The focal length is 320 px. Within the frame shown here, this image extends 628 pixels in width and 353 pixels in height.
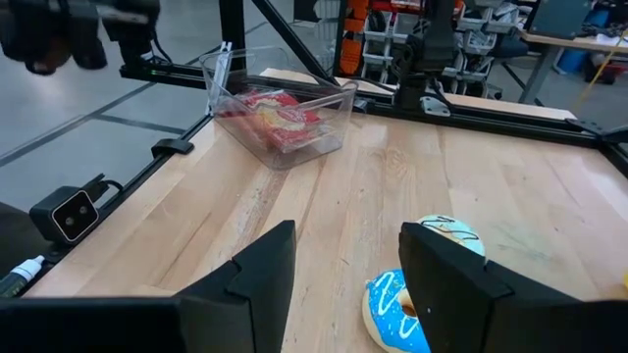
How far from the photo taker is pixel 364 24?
2266 millimetres

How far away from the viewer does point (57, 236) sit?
321mm

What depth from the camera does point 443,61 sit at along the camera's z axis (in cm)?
55.5

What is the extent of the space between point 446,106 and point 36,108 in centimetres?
287.0

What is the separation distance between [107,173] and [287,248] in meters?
2.010

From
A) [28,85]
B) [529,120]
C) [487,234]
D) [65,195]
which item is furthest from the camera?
[28,85]

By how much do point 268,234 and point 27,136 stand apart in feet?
8.669

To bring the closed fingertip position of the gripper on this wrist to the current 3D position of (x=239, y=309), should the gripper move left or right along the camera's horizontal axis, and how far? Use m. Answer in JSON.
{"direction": "left", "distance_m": 0.023}

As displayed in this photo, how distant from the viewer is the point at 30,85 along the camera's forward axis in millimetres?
2580

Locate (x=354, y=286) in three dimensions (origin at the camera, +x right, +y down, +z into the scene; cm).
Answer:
(4.0, 11.1, 32.2)

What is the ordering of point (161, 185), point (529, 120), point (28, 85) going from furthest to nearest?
point (28, 85) > point (529, 120) > point (161, 185)

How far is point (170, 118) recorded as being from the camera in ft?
7.518

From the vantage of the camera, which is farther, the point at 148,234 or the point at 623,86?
the point at 623,86

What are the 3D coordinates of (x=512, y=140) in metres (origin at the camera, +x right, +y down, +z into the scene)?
(0.373, -0.072, 0.593)

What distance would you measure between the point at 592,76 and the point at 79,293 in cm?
459.1

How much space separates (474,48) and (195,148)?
1.933 metres

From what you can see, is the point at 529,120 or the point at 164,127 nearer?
the point at 529,120

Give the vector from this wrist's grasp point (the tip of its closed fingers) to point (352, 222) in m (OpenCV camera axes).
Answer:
(0.036, 0.036, 0.288)

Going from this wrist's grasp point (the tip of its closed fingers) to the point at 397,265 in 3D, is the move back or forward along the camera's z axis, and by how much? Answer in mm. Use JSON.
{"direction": "forward", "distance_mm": 238}

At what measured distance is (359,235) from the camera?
38.0 centimetres

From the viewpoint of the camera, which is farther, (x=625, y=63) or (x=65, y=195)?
(x=625, y=63)

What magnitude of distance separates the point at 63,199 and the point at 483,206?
50.6 centimetres

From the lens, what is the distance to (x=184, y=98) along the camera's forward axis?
258.1cm

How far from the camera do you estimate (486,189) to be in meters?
0.466

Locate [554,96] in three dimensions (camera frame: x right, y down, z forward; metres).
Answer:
(2.237, -0.766, 2.919)

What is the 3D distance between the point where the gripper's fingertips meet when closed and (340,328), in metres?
0.213

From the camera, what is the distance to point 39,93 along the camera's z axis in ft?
8.144
